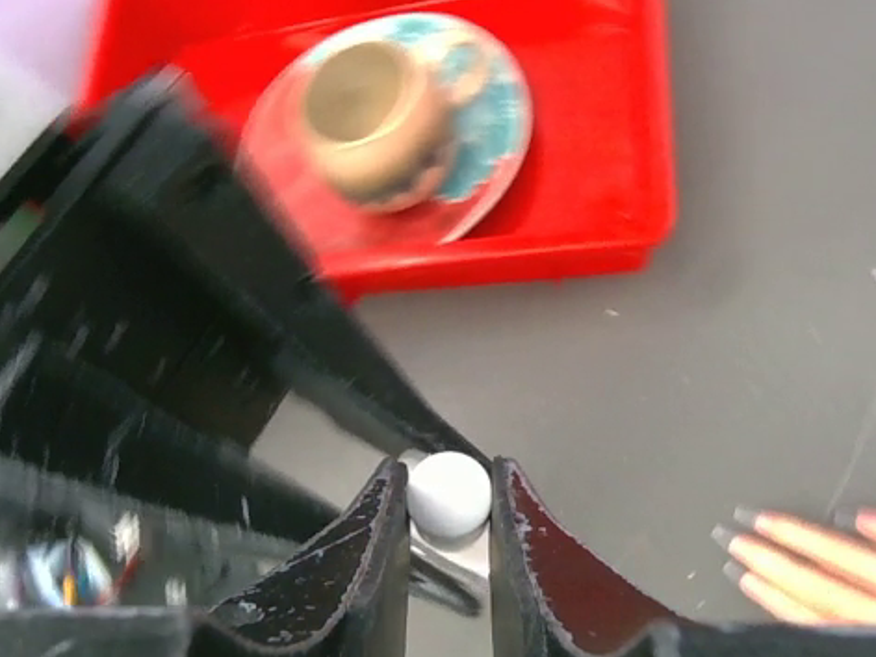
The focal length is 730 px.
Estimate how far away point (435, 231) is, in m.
0.503
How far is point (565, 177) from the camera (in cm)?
51.3
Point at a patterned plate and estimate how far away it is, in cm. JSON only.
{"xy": [494, 125], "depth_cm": 51.2}
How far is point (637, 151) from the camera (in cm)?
50.0
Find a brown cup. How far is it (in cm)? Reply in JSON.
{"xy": [379, 106], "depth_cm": 48.6}
